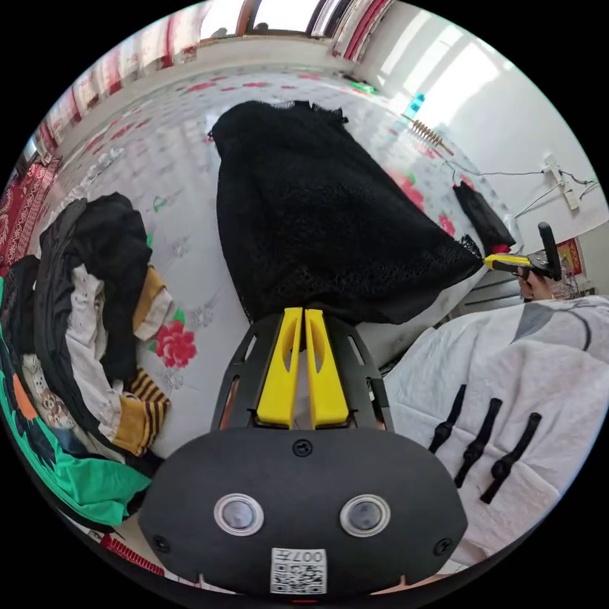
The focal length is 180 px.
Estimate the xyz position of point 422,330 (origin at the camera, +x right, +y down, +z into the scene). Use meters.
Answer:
(0.252, 0.043, 0.337)

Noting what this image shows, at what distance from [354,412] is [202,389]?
0.264 m

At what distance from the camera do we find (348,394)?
0.225 ft

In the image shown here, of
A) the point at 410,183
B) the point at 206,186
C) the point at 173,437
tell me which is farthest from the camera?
the point at 410,183

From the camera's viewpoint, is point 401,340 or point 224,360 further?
point 401,340

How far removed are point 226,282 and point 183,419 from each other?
0.244 meters

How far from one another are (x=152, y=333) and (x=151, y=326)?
0.044ft

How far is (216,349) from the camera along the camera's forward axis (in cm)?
25.1

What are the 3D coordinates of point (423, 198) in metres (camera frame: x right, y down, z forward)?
(0.359, -0.341, 0.413)

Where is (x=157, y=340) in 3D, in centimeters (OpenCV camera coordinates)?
(-24.7, 5.0, 23.2)

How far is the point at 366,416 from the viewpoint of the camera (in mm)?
60

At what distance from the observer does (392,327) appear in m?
0.316

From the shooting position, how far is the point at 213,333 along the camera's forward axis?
254 millimetres

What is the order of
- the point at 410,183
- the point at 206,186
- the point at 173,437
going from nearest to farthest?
the point at 173,437 → the point at 206,186 → the point at 410,183

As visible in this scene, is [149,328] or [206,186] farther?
[206,186]

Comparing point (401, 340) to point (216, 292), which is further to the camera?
point (401, 340)

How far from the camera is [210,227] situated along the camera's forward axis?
0.278 meters

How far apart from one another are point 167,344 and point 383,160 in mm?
729

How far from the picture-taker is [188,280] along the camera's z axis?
10.12 inches

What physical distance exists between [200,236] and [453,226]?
70.2 cm

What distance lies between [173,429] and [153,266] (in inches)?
11.24

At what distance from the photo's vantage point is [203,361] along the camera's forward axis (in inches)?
9.61

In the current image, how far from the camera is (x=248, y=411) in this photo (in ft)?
0.198
